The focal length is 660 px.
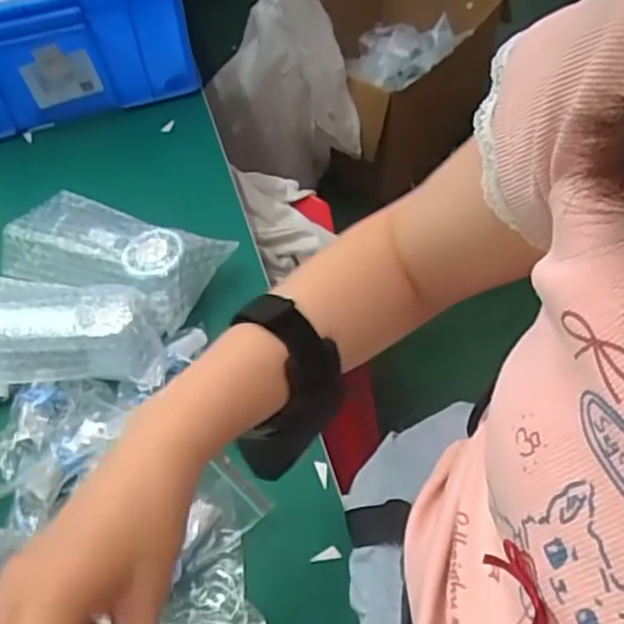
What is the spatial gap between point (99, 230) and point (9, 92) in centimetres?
25.1

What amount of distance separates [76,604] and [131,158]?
65.4 cm

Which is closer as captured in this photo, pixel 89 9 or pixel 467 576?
pixel 467 576

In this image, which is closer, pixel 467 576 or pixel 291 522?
pixel 467 576

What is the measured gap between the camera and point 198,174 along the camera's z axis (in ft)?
2.806

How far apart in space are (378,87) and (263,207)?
846mm

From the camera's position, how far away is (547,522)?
212 mm

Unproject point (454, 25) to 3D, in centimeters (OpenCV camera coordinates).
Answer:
(38.2, -77.2, 175.8)

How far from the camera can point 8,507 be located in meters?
0.514

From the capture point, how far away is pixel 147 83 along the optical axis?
30.03 inches

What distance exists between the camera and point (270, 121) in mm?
1355

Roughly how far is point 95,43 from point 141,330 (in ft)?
1.162

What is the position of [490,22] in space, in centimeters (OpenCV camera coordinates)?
(45.4, -74.1, 167.5)

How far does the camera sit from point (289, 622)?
0.475 m

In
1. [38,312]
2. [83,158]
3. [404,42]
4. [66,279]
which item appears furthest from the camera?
[404,42]

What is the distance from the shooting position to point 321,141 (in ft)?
4.682

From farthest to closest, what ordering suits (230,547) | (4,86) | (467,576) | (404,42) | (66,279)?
(404,42) → (4,86) → (66,279) → (230,547) → (467,576)

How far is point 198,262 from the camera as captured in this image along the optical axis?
1.962 ft

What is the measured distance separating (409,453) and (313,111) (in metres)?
1.057

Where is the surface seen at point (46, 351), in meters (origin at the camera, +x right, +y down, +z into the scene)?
(-0.219, 0.032, 0.542)

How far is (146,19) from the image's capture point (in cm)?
67.9

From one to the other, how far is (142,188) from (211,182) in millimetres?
90

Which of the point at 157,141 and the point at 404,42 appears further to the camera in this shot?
the point at 404,42
